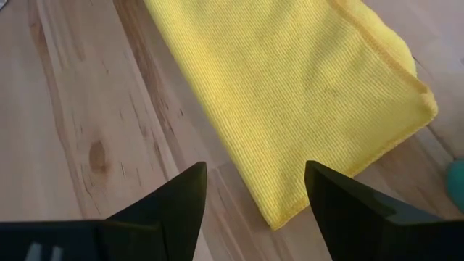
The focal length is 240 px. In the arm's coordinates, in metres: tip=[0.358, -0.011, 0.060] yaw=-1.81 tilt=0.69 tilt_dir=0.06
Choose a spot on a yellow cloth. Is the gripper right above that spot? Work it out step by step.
Yellow cloth: at (297, 65)
Going straight down, the gripper lands at: (270, 182)
Error right in the image: about 0.025 m
Error up in the image: about 0.089 m
Image right, in the arm's axes = (cos(yaw), sin(yaw)) = (cos(-1.81), sin(-1.81)) = (-0.237, -0.972)
Image up, in the arm's axes = (-sin(yaw), cos(yaw)) = (0.972, -0.237)
Move = error right * image right + error up * image up = 0.025 * (-0.237, -0.972) + 0.089 * (0.972, -0.237) = (0.081, -0.045) m
Goal = tip + move = (0.358, -0.011) + (0.081, -0.045) = (0.439, -0.056) m
Distance to move = sqrt(0.081^2 + (-0.045)^2) = 0.093 m
Lined up (within 0.02 m)? 0.093 >= 0.02, so no
